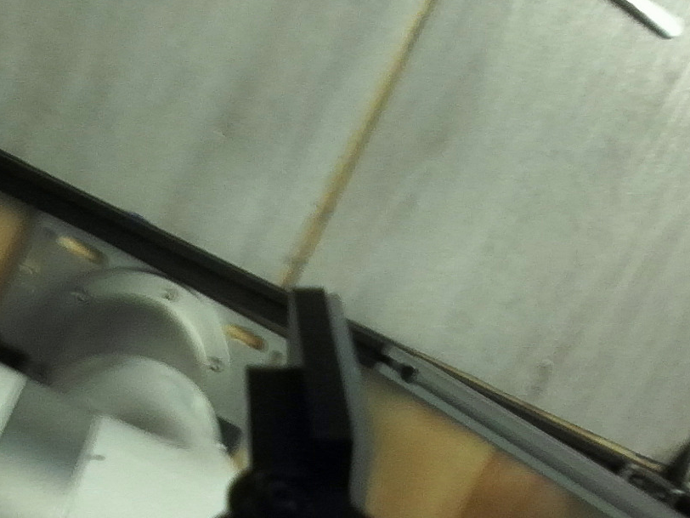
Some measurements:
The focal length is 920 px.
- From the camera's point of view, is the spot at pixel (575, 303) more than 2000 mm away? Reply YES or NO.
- NO
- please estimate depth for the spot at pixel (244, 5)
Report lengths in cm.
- 56.7 cm
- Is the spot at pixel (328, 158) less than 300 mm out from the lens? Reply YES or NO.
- NO
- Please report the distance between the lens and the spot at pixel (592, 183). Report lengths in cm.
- 62.9 cm
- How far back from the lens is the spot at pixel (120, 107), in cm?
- 56.5 cm
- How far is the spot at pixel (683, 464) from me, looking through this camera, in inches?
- 26.6 in
